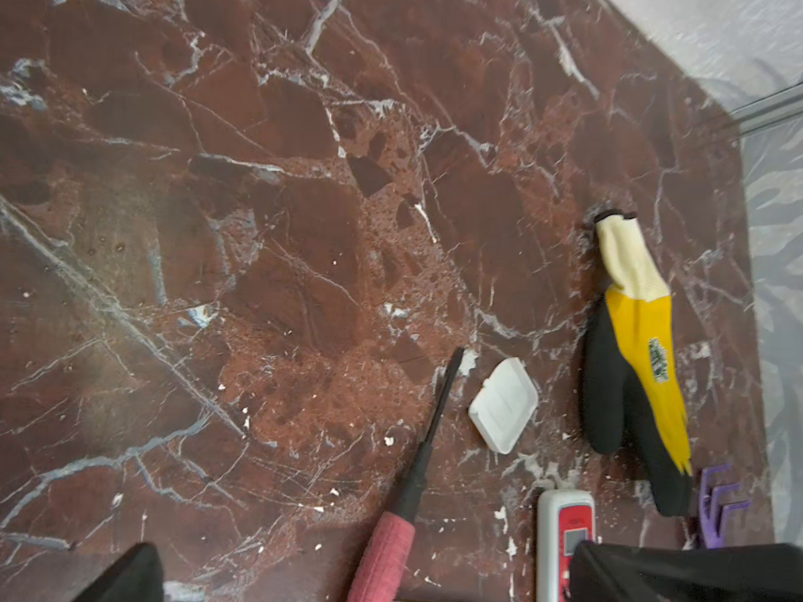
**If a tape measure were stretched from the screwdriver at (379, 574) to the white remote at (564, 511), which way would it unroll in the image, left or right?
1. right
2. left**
1

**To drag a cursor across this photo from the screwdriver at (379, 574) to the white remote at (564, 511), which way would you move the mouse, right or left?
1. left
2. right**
2

